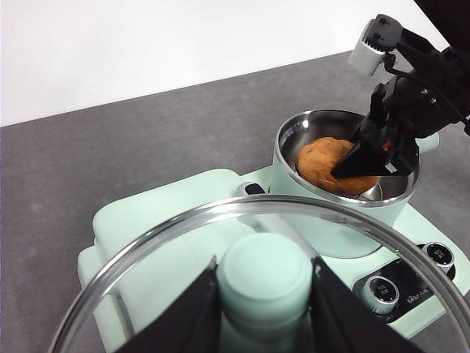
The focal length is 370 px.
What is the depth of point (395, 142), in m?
0.349
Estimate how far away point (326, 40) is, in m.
0.852
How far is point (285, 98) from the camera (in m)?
0.726
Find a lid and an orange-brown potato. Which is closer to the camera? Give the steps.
Lid: pixel (173, 256), depth ≈ 34.2 cm
Orange-brown potato: pixel (316, 159), depth ≈ 40.0 cm
Depths: 34.2 < 40.0
Closer: lid
